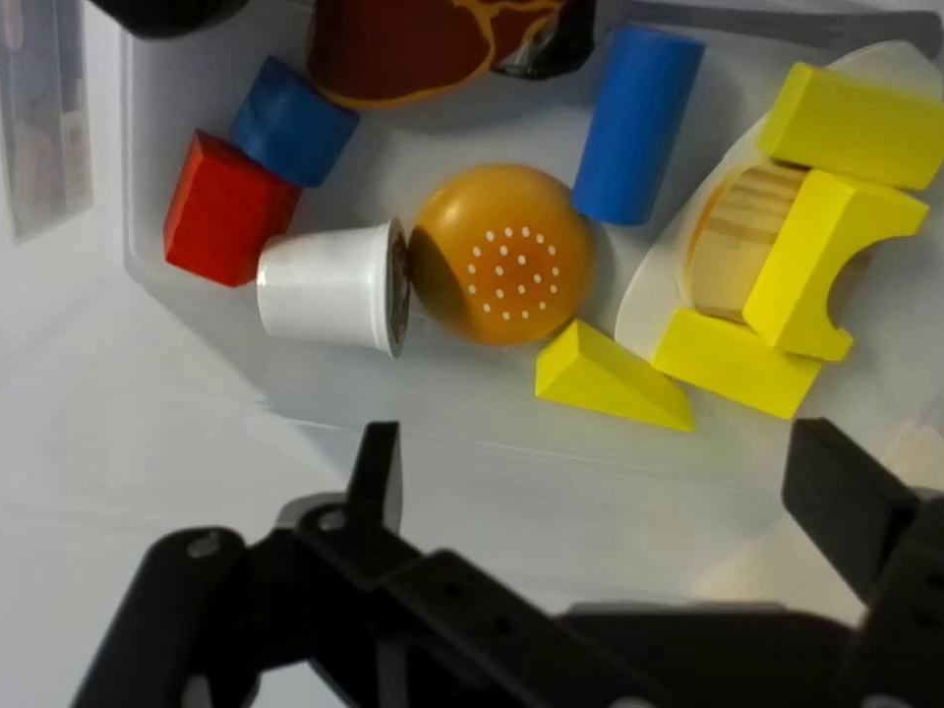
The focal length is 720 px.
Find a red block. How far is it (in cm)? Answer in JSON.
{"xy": [234, 203], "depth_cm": 24.4}
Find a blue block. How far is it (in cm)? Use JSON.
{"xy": [653, 60], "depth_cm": 21.5}
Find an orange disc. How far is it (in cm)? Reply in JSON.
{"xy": [501, 237], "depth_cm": 25.8}
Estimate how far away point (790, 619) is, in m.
0.095
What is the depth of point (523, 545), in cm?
35.3
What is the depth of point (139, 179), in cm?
26.1
